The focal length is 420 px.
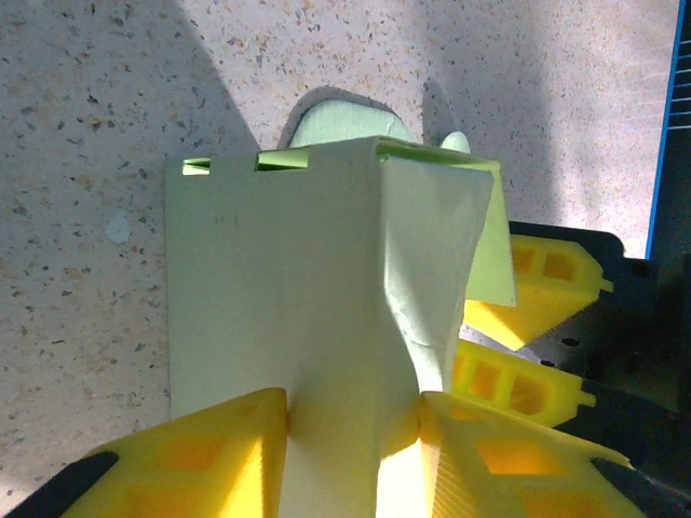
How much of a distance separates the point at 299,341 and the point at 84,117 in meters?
0.097

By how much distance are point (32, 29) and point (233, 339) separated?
100mm

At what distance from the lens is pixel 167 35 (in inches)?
5.34

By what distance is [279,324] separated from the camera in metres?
0.093

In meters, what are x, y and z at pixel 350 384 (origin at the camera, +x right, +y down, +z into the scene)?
(0.001, 0.024, 0.078)

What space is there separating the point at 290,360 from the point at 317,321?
14 millimetres

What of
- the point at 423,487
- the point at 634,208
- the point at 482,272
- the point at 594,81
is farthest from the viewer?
the point at 634,208

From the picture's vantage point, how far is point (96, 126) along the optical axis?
0.126m

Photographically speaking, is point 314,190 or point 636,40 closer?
point 314,190

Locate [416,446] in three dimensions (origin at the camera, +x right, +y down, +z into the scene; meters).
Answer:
(0.015, 0.039, 0.087)

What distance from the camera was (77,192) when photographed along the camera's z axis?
125 millimetres

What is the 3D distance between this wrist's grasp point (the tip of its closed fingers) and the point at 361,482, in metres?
0.017

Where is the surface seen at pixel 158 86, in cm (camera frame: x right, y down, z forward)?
(-6.1, -5.6, 13.6)

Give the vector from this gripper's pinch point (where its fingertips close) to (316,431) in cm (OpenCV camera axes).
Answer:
(-0.7, 0.1, -0.7)

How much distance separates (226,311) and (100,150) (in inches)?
2.60

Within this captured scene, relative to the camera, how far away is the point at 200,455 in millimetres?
71

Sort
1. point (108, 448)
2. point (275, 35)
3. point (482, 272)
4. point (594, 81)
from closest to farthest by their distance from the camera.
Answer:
1. point (108, 448)
2. point (482, 272)
3. point (275, 35)
4. point (594, 81)

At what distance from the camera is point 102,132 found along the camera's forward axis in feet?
0.417

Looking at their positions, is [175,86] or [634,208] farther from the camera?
[634,208]

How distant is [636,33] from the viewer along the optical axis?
1.394ft

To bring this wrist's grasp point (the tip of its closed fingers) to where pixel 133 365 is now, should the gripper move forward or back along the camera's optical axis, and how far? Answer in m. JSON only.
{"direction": "forward", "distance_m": 0.050}

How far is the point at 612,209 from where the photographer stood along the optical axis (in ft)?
1.492

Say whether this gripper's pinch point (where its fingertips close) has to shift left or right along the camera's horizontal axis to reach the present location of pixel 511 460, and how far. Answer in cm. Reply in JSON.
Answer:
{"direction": "right", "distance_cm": 2.7}

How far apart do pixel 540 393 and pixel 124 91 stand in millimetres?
151

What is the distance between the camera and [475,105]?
255mm

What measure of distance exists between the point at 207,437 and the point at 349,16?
0.178 m
